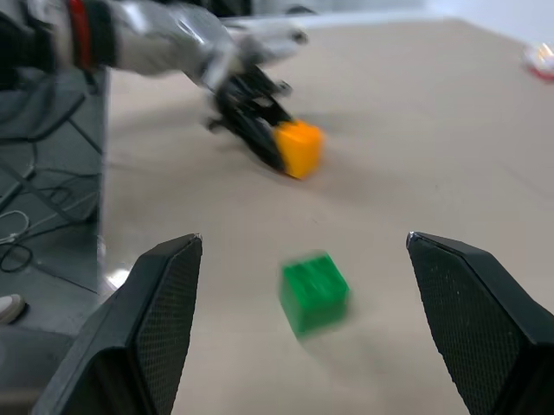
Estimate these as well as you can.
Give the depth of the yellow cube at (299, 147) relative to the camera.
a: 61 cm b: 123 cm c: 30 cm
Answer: c: 30 cm
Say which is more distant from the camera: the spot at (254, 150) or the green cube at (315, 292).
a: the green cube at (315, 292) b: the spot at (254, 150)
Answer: b: the spot at (254, 150)
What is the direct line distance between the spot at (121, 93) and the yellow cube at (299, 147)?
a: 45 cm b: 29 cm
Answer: b: 29 cm
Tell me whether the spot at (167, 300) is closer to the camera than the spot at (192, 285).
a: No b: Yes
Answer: b: Yes
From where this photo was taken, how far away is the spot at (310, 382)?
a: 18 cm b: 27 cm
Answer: a: 18 cm
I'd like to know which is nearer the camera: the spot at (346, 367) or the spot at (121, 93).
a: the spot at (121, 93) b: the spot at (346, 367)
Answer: b: the spot at (346, 367)
